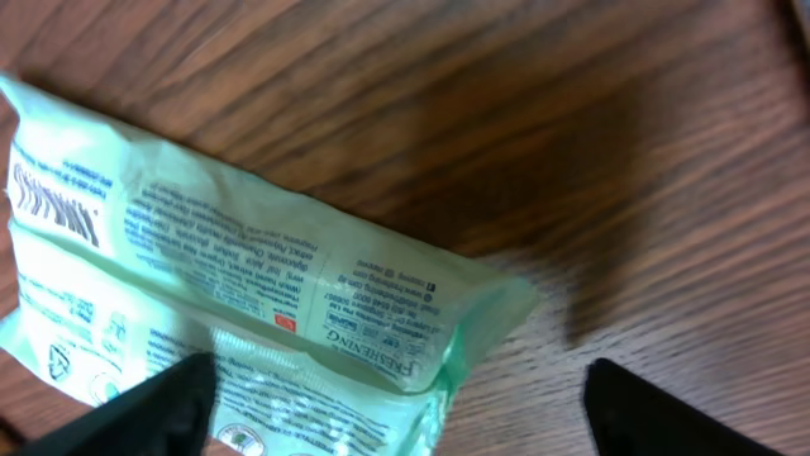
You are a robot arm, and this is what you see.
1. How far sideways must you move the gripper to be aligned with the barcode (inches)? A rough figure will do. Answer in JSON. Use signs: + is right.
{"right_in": -3}
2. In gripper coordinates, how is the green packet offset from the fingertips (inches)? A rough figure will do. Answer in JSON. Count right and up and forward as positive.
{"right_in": -2, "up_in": 1, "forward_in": 0}
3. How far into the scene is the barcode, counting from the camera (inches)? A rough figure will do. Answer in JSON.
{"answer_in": 4}
